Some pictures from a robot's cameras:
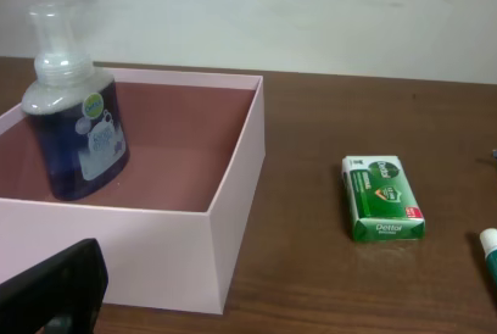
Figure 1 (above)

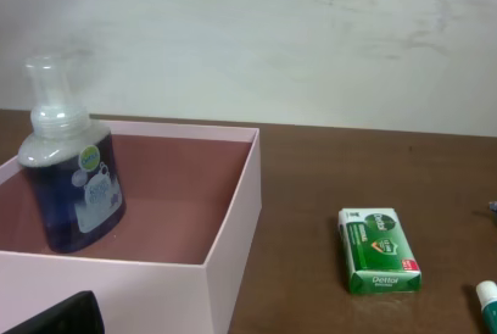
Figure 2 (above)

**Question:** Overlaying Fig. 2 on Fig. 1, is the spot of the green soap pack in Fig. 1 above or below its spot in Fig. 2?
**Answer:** above

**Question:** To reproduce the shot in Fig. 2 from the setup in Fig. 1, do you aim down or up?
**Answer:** up

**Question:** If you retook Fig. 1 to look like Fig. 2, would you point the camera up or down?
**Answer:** up

